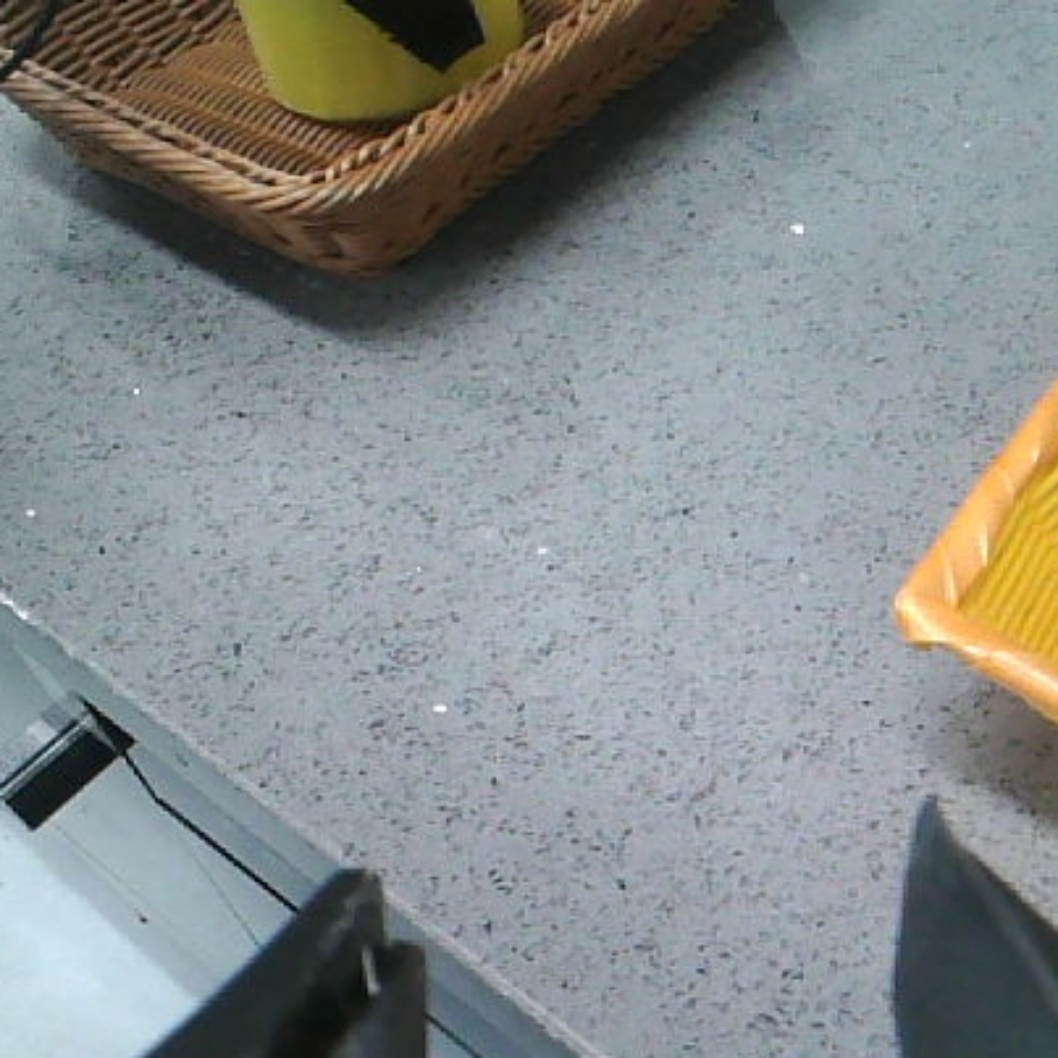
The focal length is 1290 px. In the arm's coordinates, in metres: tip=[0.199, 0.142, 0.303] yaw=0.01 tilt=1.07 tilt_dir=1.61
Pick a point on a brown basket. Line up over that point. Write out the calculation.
Brown basket: at (395, 198)
Going straight down, the gripper lands: below the picture
Error right in the picture ≈ -0.088 m
Error up in the picture ≈ 0.333 m
Picture right, in the arm's axes = (cos(yaw), sin(yaw)) = (cos(0.01), sin(0.01)) = (1.000, 0.010)
Picture up, in the arm's axes = (-sin(yaw), cos(yaw)) = (-0.010, 1.000)
Move = error right * picture right + error up * picture up = -0.088 * (1.000, 0.010) + 0.333 * (-0.010, 1.000) = (-0.091, 0.332) m
Goal = tip + move = (0.199, 0.142) + (-0.091, 0.332) = (0.108, 0.474) m
Length of the move = sqrt((-0.091)^2 + 0.332^2) = 0.344 m
Lined up before moving (within 0.02 m)? 0.344 >= 0.02, so no
